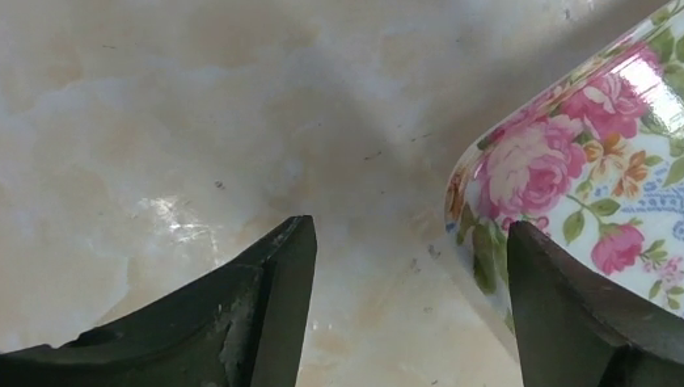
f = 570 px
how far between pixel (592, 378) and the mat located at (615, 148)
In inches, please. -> Somewhere around 3.5 inches.
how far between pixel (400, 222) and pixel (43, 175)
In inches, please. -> Somewhere around 3.7 inches.
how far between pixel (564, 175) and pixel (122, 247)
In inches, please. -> Somewhere around 4.8 inches.
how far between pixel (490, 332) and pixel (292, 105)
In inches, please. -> Somewhere around 3.5 inches.
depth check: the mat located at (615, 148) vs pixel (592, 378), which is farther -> The mat located at (615, 148) is the more distant one.
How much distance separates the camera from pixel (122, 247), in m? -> Looks like 0.163 meters.
